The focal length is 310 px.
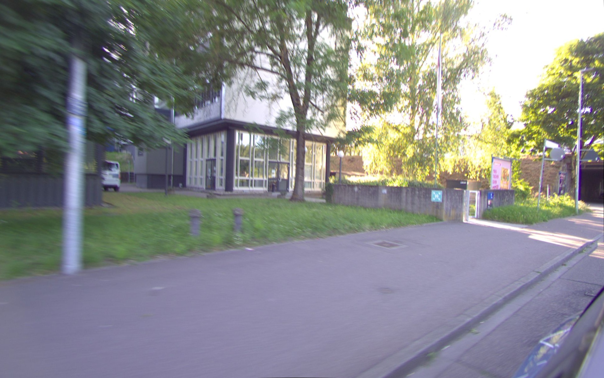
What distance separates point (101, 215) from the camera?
7.68 metres

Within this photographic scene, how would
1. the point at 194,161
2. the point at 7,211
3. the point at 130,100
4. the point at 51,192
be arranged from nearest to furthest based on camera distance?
1. the point at 130,100
2. the point at 7,211
3. the point at 51,192
4. the point at 194,161

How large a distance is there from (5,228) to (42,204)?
12.8ft

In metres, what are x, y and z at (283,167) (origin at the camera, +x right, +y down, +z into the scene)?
(-1.25, -1.49, 26.58)

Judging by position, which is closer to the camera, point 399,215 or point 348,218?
point 348,218

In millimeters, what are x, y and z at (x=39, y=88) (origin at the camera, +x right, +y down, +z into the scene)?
(-3379, -1220, 4079)

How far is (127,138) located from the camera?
6709 mm

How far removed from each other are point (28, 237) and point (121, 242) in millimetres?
1450

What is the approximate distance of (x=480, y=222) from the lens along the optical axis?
1213 cm

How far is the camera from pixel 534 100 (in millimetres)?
22665

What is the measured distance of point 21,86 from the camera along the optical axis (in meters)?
4.22

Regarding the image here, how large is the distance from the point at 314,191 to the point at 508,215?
14.5 metres

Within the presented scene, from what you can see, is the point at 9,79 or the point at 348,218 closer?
the point at 9,79

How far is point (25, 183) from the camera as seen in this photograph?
9.16 metres

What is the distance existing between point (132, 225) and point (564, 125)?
3188 cm

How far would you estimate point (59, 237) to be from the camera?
17.5 feet

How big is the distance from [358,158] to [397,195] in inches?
1363

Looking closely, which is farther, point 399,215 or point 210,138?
point 210,138

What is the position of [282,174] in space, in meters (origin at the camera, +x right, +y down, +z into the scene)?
(-1.26, -0.93, 26.53)

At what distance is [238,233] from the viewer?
649 centimetres

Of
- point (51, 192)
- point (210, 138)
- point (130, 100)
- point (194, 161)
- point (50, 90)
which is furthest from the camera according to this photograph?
point (194, 161)

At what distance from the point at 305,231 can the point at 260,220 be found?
116 centimetres

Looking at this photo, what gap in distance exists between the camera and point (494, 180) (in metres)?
21.3
